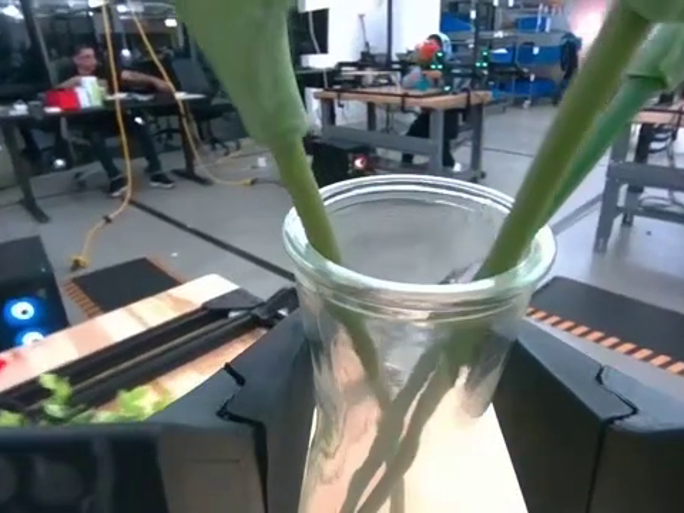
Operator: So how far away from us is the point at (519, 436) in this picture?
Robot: ~0.08 m.
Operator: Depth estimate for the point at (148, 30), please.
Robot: ~4.15 m.
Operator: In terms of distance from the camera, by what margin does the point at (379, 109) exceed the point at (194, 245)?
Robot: ~0.67 m.
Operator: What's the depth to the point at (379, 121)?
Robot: ~3.73 m.
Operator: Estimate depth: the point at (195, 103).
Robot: ~4.22 m.
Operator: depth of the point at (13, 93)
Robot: ~3.96 m.
